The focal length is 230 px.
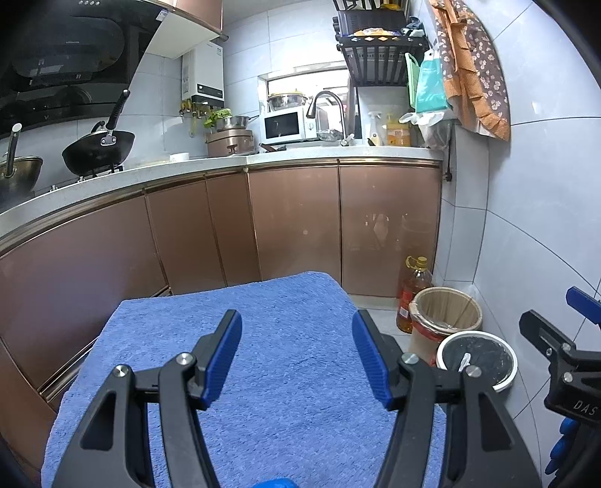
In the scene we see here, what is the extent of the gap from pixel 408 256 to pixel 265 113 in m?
1.342

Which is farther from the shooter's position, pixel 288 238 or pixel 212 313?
pixel 288 238

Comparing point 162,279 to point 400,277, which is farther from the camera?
point 400,277

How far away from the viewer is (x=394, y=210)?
916 millimetres

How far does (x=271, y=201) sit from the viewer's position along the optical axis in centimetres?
108.7

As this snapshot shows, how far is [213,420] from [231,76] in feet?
6.581

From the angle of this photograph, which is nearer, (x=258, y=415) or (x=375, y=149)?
(x=258, y=415)

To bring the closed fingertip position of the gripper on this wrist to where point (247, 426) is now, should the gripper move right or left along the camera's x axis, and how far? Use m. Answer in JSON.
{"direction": "left", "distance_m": 0.061}

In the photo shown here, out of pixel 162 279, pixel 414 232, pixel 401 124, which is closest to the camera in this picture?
pixel 162 279

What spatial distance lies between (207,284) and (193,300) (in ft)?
1.247

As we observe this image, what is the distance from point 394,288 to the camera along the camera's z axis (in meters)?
1.043

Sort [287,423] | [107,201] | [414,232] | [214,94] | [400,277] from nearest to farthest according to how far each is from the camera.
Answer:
[287,423], [107,201], [414,232], [400,277], [214,94]

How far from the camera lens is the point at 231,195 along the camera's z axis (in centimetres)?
97.5

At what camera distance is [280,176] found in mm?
1024

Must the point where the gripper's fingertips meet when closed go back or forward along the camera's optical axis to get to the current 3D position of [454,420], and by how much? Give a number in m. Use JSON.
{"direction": "back", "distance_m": 0.082}

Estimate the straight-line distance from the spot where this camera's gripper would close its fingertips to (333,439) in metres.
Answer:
0.196

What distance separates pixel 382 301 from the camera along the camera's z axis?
3.588 feet

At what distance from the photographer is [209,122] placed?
1261mm

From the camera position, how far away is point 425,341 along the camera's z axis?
0.630 m

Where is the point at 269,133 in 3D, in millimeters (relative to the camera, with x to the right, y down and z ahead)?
(-197, -854, 1472)

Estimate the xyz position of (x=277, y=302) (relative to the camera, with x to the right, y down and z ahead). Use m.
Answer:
(-0.042, 0.105, 0.477)

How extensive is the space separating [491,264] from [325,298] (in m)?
0.632

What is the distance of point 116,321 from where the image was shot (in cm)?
41.0

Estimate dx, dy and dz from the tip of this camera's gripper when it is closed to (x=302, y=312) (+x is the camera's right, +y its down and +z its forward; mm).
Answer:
(10, 81, 311)

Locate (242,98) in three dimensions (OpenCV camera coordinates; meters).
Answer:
(-0.415, -1.172, 1.424)

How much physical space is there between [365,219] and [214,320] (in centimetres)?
77.2

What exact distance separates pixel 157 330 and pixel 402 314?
36.99 inches
